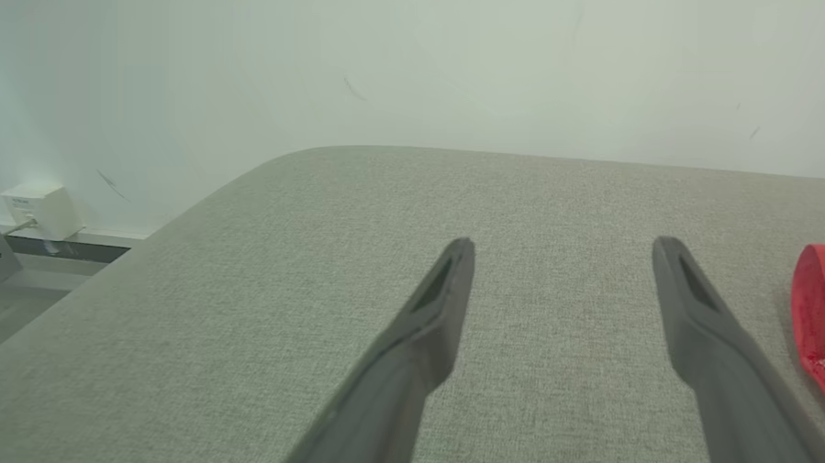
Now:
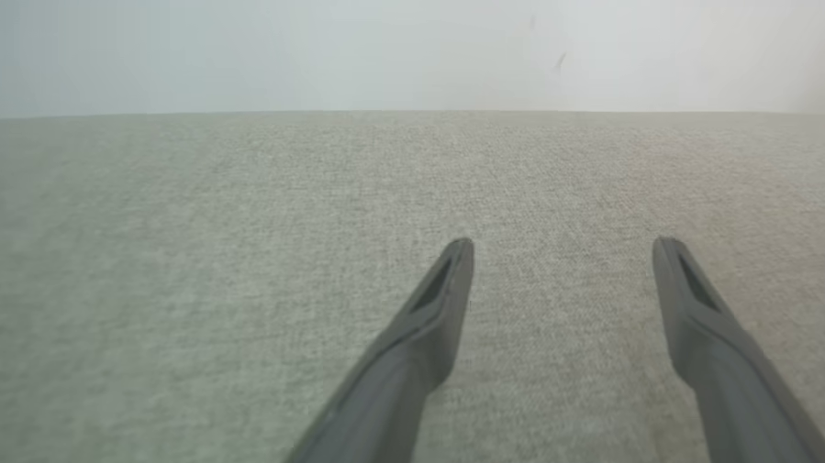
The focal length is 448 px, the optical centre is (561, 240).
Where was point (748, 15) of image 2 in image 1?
out of view
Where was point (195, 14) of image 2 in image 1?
[548, 125]
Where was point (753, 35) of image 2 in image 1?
out of view
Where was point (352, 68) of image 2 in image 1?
[624, 160]
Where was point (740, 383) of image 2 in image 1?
on the gripper
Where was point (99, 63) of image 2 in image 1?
[494, 146]
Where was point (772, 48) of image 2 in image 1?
out of view
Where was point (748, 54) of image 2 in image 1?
out of view
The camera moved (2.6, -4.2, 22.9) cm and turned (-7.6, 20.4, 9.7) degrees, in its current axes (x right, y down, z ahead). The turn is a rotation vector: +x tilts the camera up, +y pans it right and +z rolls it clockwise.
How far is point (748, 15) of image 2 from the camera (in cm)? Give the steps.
Same point in image 1: out of view, so can't triangulate
Depth by eye: about 53.1 cm
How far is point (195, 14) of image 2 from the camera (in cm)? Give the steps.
Same point in image 1: (548, 125)
Lens distortion: too large to triangulate
Depth by eye: about 35.5 cm
